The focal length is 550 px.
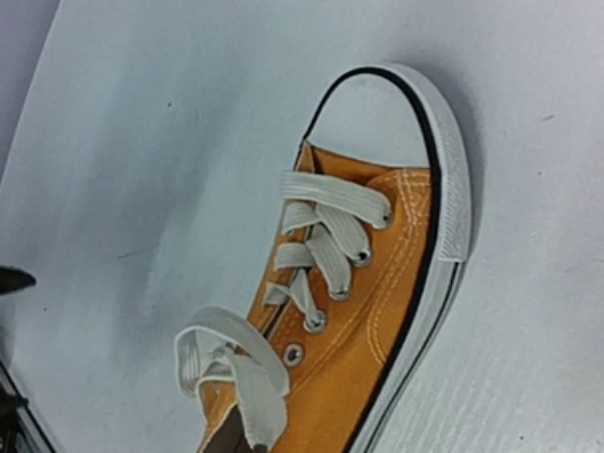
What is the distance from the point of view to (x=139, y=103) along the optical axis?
432mm

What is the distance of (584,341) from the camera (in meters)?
0.20

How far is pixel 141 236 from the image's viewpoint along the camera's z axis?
0.40 meters

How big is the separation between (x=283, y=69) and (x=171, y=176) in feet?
0.39

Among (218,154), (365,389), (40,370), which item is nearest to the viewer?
(365,389)

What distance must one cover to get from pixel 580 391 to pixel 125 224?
1.118ft

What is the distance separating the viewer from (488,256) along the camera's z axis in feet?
0.75

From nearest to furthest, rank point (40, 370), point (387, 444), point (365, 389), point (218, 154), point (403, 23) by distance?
point (365, 389) < point (387, 444) < point (403, 23) < point (218, 154) < point (40, 370)

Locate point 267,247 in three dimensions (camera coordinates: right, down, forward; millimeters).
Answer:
(-20, 12, 314)

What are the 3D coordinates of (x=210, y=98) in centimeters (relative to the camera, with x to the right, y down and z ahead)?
(-6.3, -8.9, 37.1)

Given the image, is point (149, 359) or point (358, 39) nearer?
point (358, 39)

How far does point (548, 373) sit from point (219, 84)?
275 mm

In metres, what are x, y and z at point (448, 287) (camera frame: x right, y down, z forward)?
(0.062, 0.026, 0.226)

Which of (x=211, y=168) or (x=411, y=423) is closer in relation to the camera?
(x=411, y=423)

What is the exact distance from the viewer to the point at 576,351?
198 mm

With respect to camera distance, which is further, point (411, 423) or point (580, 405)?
point (411, 423)

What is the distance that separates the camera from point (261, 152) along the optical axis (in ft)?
1.08

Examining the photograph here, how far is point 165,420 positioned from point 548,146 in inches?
11.41

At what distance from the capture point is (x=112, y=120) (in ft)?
1.51

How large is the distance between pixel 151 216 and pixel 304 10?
18.4cm

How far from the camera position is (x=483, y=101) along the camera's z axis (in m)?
0.24

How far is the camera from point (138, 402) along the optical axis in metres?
0.37

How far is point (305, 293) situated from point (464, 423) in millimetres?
91
